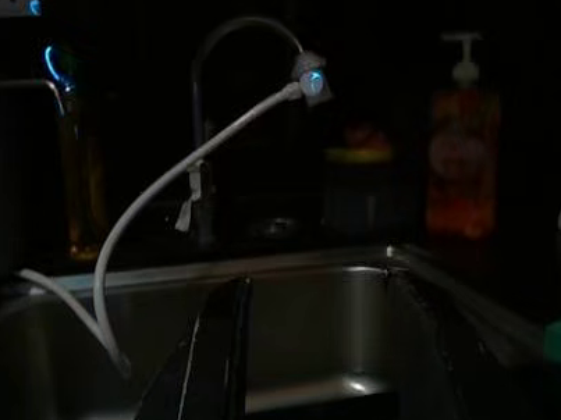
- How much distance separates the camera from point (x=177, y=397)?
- 0.072m
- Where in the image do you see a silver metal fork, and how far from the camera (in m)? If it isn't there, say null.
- null
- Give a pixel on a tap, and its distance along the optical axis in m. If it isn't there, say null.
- (x=311, y=79), 0.674m
